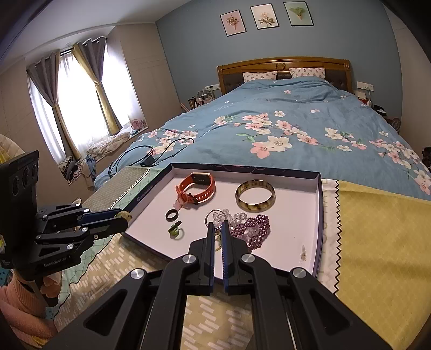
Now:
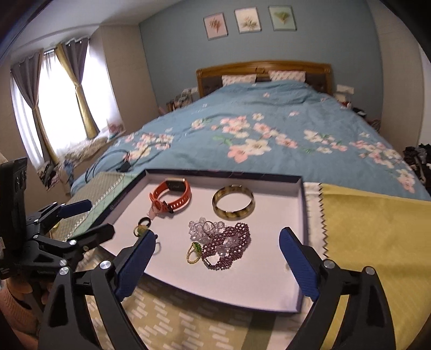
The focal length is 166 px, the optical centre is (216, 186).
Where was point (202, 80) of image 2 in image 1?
[223, 77]
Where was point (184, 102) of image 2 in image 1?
[206, 99]
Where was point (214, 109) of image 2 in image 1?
[236, 106]
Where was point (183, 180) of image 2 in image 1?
[208, 174]
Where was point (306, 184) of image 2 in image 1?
[324, 180]
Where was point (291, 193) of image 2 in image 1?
[310, 189]
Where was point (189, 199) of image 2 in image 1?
[213, 192]
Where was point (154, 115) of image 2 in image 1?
[176, 111]
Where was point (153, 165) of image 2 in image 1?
[179, 160]
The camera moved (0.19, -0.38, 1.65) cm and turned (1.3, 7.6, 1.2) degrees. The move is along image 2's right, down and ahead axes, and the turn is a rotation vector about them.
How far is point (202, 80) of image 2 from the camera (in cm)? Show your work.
In image 1: (223, 77)
Lens distortion: too large to triangulate
Estimated depth: about 199.7 cm
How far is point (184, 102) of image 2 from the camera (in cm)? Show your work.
In image 1: (206, 99)
Lens distortion: too large to triangulate
Estimated depth: about 230.1 cm
